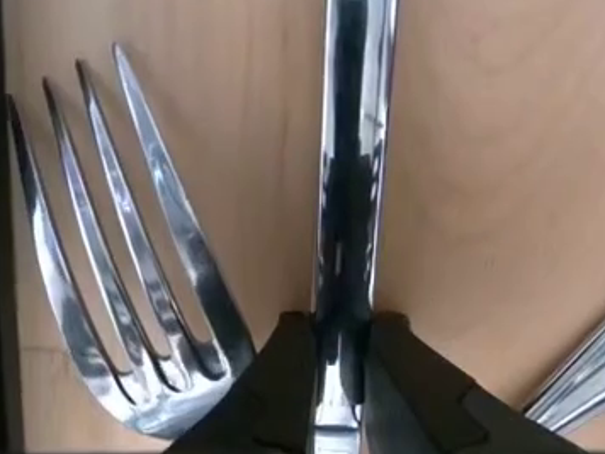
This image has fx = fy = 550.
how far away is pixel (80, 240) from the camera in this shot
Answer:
9.1 centimeters
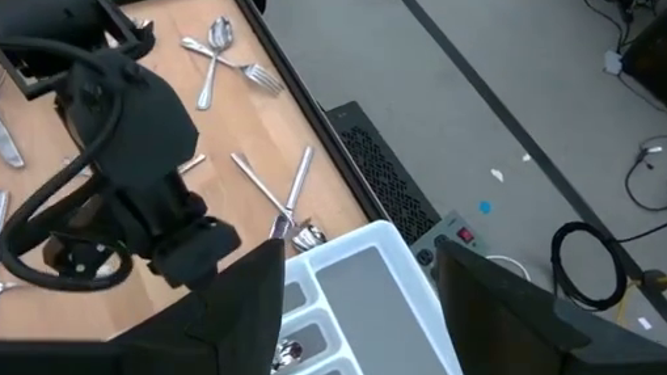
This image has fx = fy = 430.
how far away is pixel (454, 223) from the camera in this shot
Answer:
90.1 centimeters
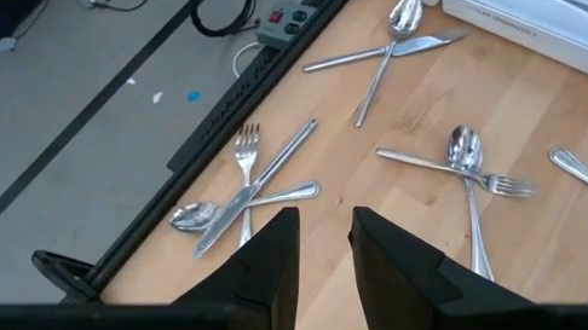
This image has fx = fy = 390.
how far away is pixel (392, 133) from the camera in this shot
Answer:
48.2 centimeters
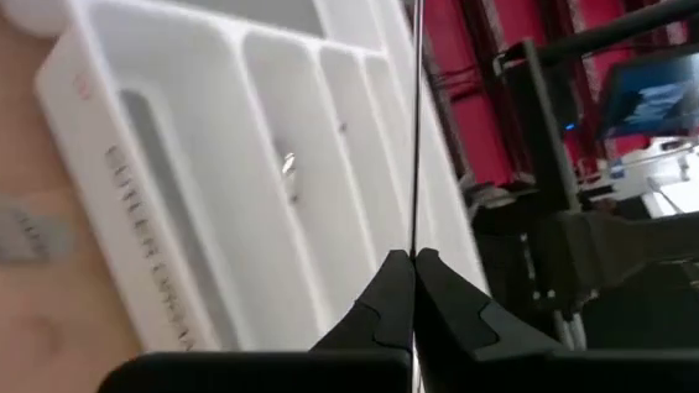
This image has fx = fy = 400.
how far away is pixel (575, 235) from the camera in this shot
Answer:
35.7 centimeters
